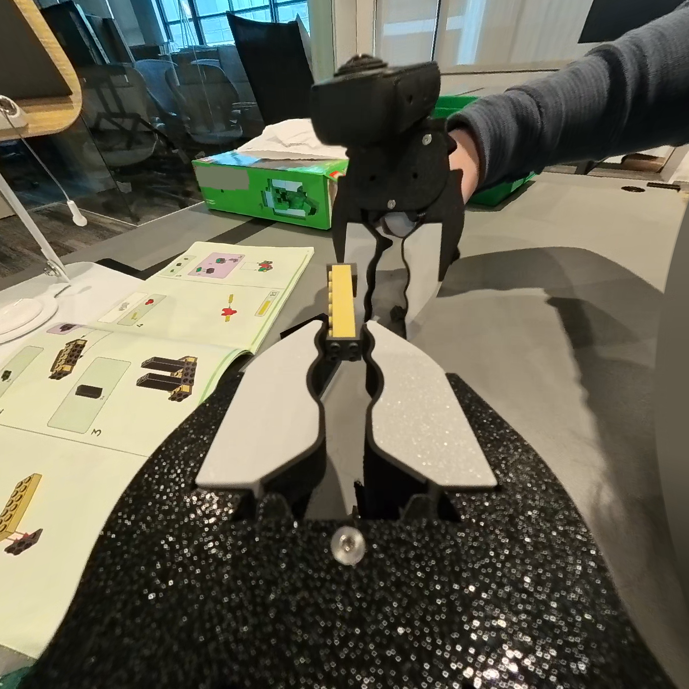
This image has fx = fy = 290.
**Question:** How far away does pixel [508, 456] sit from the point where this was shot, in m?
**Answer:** 0.069

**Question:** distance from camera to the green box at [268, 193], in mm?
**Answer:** 445

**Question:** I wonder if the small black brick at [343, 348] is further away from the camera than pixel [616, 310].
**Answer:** no

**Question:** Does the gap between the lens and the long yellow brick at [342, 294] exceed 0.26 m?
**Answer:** no

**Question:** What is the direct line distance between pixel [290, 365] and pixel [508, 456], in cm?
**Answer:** 6.8

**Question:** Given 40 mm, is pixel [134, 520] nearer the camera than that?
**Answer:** no

